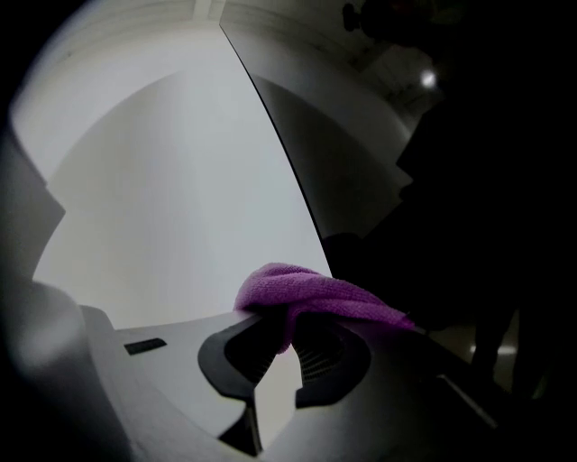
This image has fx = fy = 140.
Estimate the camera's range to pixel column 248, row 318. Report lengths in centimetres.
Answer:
That's 7.1 centimetres.
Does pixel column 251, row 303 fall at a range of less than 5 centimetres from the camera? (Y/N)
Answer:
N.
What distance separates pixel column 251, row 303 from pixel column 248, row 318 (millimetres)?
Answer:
That's roughly 21 millimetres.
